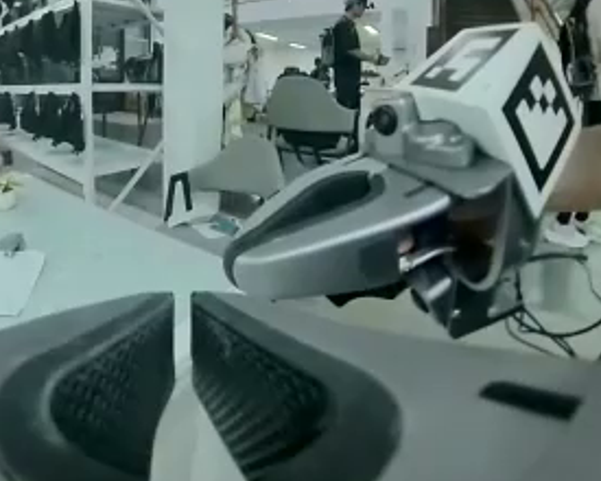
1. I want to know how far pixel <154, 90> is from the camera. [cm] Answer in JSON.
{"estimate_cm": 146.4}
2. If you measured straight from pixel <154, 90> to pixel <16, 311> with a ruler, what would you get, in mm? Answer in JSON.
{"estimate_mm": 1499}
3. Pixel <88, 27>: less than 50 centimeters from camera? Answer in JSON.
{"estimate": false}
